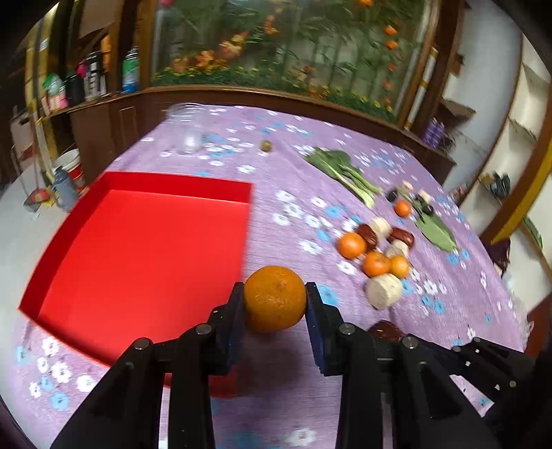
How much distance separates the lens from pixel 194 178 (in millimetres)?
255

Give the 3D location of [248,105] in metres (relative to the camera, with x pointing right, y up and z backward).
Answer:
(-0.164, 0.780, -1.124)

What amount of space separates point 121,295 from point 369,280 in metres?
0.272

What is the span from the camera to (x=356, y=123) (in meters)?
1.219

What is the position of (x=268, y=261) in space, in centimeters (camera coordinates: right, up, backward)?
(-0.7, -3.1, -22.8)

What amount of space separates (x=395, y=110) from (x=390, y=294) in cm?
157.0

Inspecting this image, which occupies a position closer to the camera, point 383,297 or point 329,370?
point 329,370

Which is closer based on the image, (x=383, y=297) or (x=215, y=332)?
(x=215, y=332)

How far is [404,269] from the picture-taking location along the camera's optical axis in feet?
0.726

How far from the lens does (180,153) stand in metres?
0.359

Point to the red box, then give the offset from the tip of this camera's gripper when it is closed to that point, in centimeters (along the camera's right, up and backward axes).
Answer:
[138, 256], offset (-14.8, 0.9, -6.4)

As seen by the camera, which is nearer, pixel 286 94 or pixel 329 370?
pixel 329 370

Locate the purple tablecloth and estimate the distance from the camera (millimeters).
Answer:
(293,193), 322 millimeters

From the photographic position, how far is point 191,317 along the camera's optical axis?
16.6 cm

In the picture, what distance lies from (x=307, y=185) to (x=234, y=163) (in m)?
0.134

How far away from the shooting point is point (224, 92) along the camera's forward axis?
3.442 feet

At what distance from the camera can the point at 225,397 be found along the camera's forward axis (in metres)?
0.103

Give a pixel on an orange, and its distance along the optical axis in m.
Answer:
(275, 298), 0.100 m

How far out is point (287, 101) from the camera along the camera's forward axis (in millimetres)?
1120

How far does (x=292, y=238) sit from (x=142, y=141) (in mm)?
370
